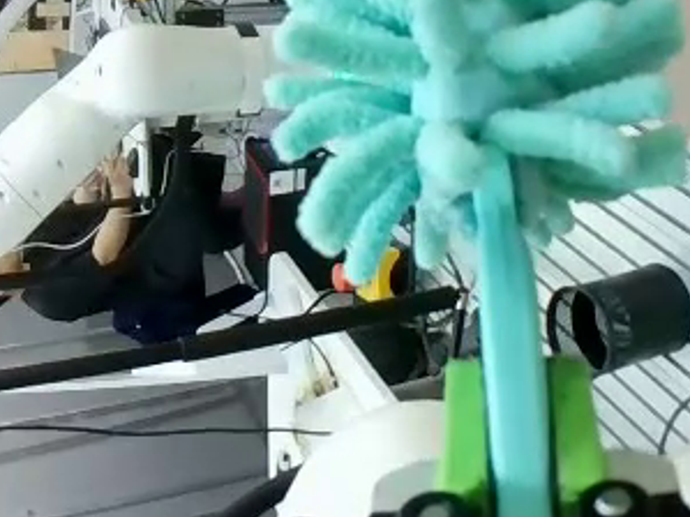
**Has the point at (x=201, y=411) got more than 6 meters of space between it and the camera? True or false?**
false

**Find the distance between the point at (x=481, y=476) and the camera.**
Depth: 11.6 centimeters.

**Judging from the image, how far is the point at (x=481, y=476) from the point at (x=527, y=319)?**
Around 2.6 centimeters.

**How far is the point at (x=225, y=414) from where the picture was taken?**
424.2 centimeters or so.

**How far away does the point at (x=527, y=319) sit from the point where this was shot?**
Close to 12.7 centimeters.

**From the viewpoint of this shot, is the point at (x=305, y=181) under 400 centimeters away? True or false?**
true

